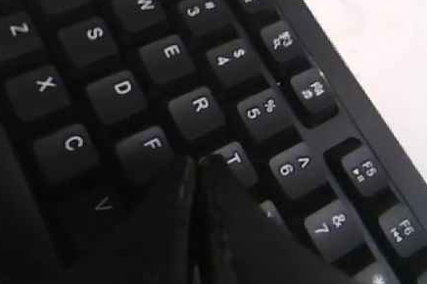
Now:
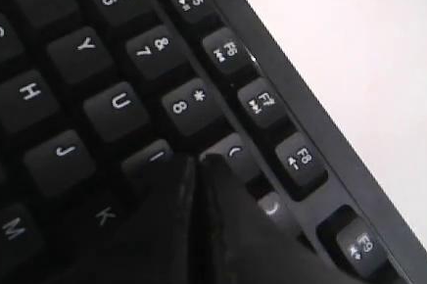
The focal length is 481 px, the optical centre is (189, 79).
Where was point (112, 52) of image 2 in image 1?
[287, 227]
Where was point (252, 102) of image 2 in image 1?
out of view
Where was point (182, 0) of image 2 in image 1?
[355, 171]
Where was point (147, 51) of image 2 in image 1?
[324, 230]
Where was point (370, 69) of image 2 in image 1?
out of view
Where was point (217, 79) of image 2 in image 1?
[393, 263]
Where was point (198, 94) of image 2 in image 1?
[376, 281]
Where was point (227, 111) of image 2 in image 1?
out of view
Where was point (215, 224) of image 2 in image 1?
on the gripper
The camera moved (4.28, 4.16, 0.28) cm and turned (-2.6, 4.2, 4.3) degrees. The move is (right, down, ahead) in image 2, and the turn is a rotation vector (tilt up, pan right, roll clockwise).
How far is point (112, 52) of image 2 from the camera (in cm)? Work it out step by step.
In image 1: (287, 227)
Lens distortion: small
Corrected for the turn = (287, 227) rotated by (2.6, -4.2, -4.3) degrees = (259, 195)
Disparity in x = 259 − 112 = 147 px
Pixels from centre = 259 − 189 = 70 px
Depth = (focal length × move right − pixels from centre × move ahead) ÷ disparity = (481 × 4.28 − 70 × 0.28) ÷ 147 = (2058.68 − 19.6) ÷ 147 = 2039.08 ÷ 147 = 13.9 cm
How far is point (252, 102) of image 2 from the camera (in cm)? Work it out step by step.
In image 1: out of view, so can't triangulate
Depth by eye ≈ 14.0 cm
